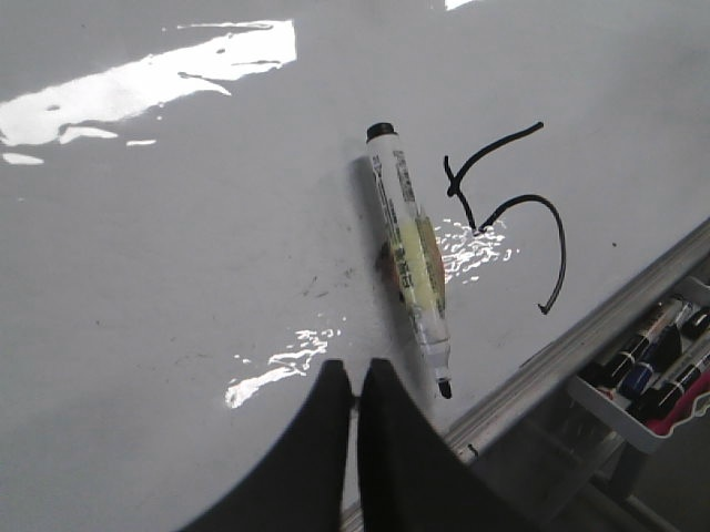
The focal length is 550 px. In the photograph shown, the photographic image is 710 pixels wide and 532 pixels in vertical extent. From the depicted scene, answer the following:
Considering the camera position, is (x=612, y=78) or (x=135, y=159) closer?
(x=135, y=159)

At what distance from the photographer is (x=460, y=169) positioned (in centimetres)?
30.2

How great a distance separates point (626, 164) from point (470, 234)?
5.70 inches

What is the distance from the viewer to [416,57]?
0.306 metres

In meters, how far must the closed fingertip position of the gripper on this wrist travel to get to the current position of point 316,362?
0.128

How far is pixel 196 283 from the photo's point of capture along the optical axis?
0.227m

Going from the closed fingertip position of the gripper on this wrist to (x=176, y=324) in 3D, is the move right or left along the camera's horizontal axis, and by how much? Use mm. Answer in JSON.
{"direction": "left", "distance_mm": 71}

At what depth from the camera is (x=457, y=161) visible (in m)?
0.302

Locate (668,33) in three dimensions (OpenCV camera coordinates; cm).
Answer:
(23.9, -16.1, 42.3)

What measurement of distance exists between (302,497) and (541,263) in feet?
0.889

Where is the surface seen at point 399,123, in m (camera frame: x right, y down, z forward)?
(0.024, -0.064, 0.291)

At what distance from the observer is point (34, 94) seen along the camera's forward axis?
0.216 m

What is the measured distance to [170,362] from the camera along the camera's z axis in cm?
21.6

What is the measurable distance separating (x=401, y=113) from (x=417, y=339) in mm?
121

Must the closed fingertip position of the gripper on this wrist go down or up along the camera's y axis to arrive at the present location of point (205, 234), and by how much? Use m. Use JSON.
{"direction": "up", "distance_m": 0.037}

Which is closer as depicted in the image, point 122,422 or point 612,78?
point 122,422

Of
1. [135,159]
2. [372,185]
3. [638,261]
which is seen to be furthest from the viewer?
[638,261]

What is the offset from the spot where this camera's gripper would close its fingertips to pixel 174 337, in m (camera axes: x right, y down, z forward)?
(-0.072, 0.004, 0.102)

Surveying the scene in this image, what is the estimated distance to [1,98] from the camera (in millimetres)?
210

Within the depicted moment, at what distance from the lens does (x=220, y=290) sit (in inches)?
9.07

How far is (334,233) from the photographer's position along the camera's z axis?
0.260 metres

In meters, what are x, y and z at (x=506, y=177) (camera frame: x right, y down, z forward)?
(0.087, -0.038, 0.315)

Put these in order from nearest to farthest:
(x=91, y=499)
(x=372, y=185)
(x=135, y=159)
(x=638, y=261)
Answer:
(x=91, y=499) < (x=135, y=159) < (x=372, y=185) < (x=638, y=261)

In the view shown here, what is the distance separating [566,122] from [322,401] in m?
0.309

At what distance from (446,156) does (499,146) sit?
40 mm

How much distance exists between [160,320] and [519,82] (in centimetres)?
25.0

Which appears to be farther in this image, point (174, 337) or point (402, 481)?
point (174, 337)
